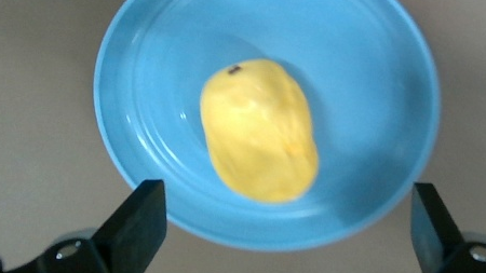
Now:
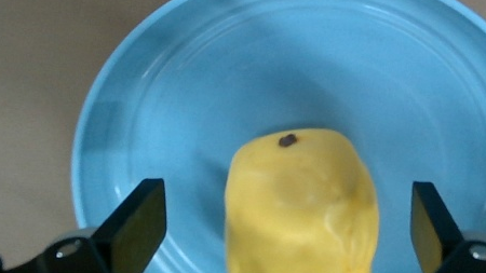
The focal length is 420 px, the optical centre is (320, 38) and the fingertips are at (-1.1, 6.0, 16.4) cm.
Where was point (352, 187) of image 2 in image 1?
[280, 92]
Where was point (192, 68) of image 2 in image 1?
[168, 30]
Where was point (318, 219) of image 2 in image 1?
[259, 115]
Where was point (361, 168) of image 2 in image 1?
[288, 81]
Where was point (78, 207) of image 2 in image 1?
[104, 137]
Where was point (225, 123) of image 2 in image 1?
[197, 66]
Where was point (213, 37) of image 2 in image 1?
[180, 5]
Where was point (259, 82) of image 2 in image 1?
[217, 34]
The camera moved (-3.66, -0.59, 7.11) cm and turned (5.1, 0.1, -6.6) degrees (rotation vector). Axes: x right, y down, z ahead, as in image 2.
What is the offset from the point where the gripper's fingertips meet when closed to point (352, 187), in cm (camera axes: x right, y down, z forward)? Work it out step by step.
In image 1: (280, 92)
Lens distortion: small
Without the rotation = (280, 92) rotated by (-5.1, -0.1, 6.6) degrees = (270, 125)
Shift in x = 270 - 352 = -82 px
Pixels from centre = 270 - 320 = -50 px
Depth = (focal length * move right - pixels from centre * move ahead) / shift = (420 * (-3.66) - (-50) * 7.11) / (-82) = (-1537.2 - (-355.5)) / (-82) = -1181.7 / (-82) = 14.4 cm
Right of the camera = (x - centre x) * depth / focal length = (352 - 320) * 14.4 / 420 = 1.1 cm
Down from the camera = (y - centre y) * depth / focal length = (187 - 38) * 14.4 / 420 = 5.1 cm
From the fingertips = (right, down, depth) - fingertips = (1.1, 5.1, 14.4) - (-1.1, 6.0, 16.4) = (2.2, -0.9, -2.0) cm
Between the fingers? maybe
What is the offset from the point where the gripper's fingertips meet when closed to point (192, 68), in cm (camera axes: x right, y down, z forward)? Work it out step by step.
In image 1: (168, 30)
Lens distortion: small
Without the rotation = (168, 30) rotated by (-5.1, -0.1, 6.6) degrees = (167, 50)
Shift in x = 167 - 192 = -25 px
Pixels from centre = 167 - 320 = -153 px
Depth = (focal length * move right - pixels from centre * move ahead) / shift = (420 * (-3.66) - (-153) * 7.11) / (-25) = (-1537.2 - (-1087.83)) / (-25) = -449.37 / (-25) = 18.0 cm
Right of the camera = (x - centre x) * depth / focal length = (192 - 320) * 18.0 / 420 = -5.5 cm
Down from the camera = (y - centre y) * depth / focal length = (68 - 38) * 18.0 / 420 = 1.3 cm
From the fingertips = (right, down, depth) - fingertips = (-5.5, 1.3, 18.0) - (-1.1, 6.0, 16.4) = (-4.4, -4.7, 1.6) cm
Between the fingers? no
